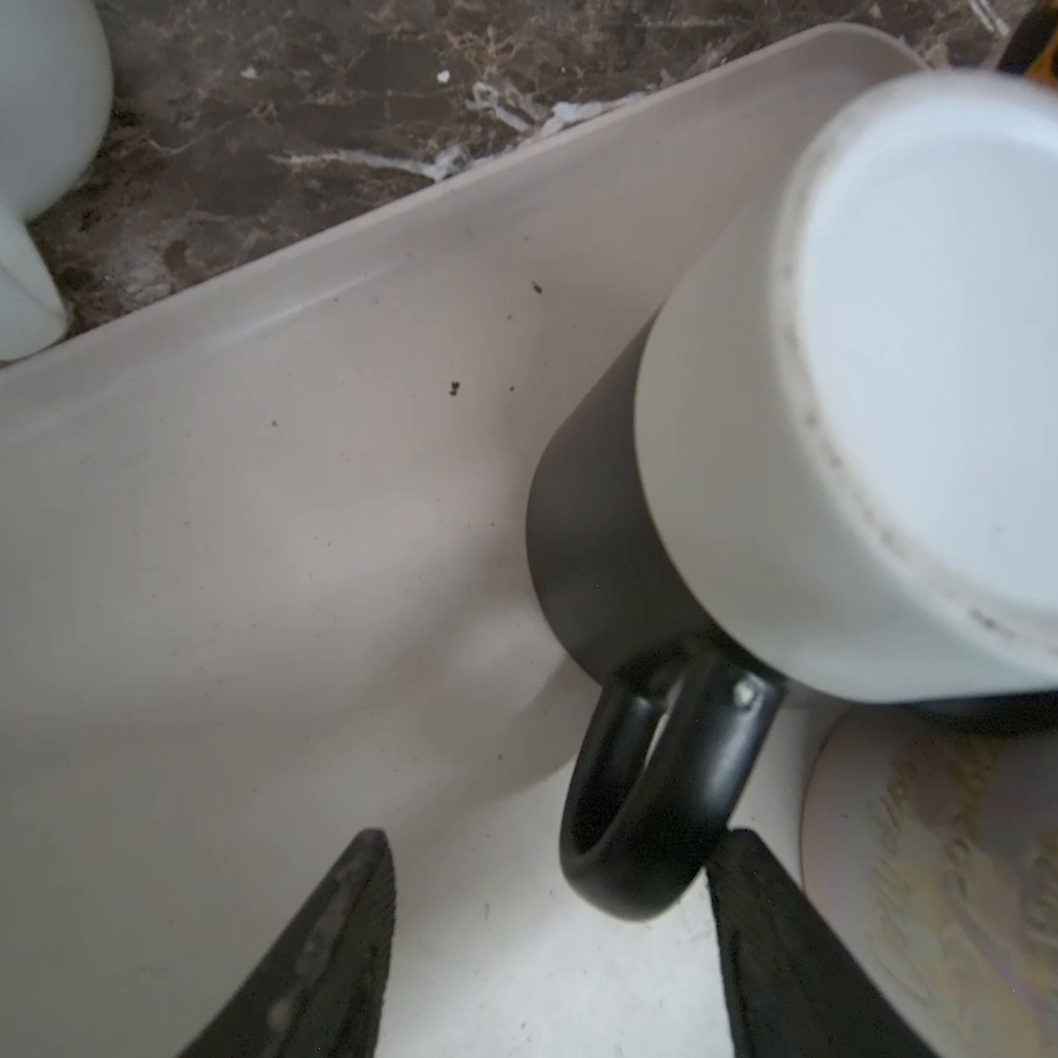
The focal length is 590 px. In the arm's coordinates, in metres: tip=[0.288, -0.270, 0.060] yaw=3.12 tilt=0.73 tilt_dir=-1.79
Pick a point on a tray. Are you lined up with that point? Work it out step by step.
Tray: at (130, 629)
Where the gripper would land if lowered straight down: (513, 812)
Offset right in the image ≈ -0.088 m
Offset up in the image ≈ 0.039 m
Image right, in the arm's axes = (cos(yaw), sin(yaw)) = (cos(3.12), sin(3.12)) = (-1.000, 0.022)
Image up, in the arm's axes = (-sin(yaw), cos(yaw)) = (-0.022, -1.000)
Move = offset right × image right + offset up × image up = -0.088 × (-1.000, 0.022) + 0.039 × (-0.022, -1.000) = (0.087, -0.041) m
New position = tip + move = (0.288, -0.270) + (0.087, -0.041) = (0.375, -0.311) m
Length of the move = √(0.087² + (-0.041)²) = 0.096 m
Lined up (within 0.02 m)? 0.096 ≥ 0.02, so no
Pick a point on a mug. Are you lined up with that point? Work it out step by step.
Mug: at (918, 468)
Where the gripper would land if lowered straight down: (513, 812)
Offset right in the image ≈ 0.028 m
Offset up in the image ≈ 0.047 m
Image right, in the arm's axes = (cos(yaw), sin(yaw)) = (cos(3.12), sin(3.12)) = (-1.000, 0.022)
Image up, in the arm's axes = (-sin(yaw), cos(yaw)) = (-0.022, -1.000)
Move = offset right × image right + offset up × image up = 0.028 × (-1.000, 0.022) + 0.047 × (-0.022, -1.000) = (-0.029, -0.046) m
New position = tip + move = (0.288, -0.270) + (-0.029, -0.046) = (0.259, -0.316) m
Length of the move = √((-0.029)² + (-0.046)²) = 0.054 m
Lined up (within 0.02 m)? 0.054 ≥ 0.02, so no
